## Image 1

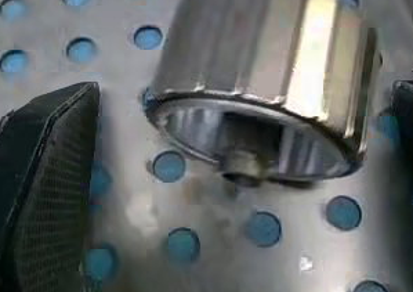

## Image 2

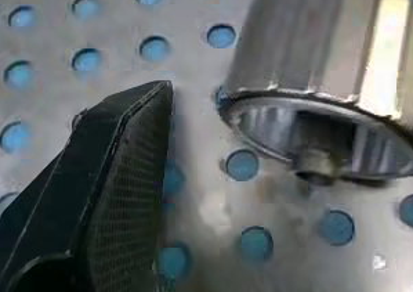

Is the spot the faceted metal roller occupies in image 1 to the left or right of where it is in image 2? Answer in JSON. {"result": "left"}
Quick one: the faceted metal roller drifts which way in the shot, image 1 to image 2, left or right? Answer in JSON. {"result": "right"}
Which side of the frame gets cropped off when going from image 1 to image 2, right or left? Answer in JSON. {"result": "right"}
